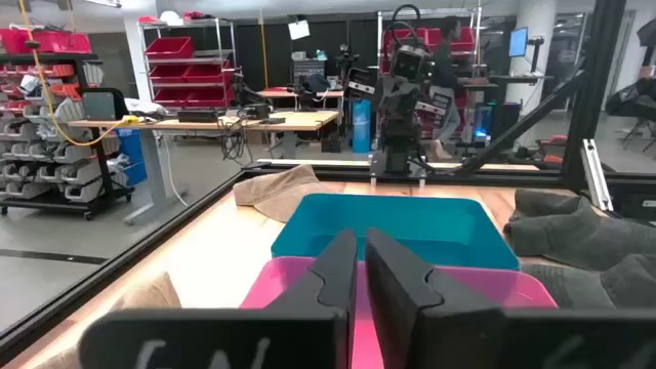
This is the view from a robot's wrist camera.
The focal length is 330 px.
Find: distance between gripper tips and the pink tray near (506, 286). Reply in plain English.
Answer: Estimated at 25.2 centimeters.
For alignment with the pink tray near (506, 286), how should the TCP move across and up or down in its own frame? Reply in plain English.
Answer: Move the gripper 14.9 centimeters right and 13.1 centimeters down.
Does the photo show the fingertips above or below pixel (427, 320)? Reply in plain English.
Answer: The fingertips appear above pixel (427, 320) in the photo.
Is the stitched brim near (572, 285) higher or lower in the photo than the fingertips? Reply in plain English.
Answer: The stitched brim near (572, 285) is lower in the photo.
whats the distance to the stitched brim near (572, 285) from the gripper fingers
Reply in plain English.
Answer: Looks like 33.9 centimeters.
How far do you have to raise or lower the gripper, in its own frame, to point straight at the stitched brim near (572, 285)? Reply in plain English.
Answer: Move the gripper 15.4 centimeters down.
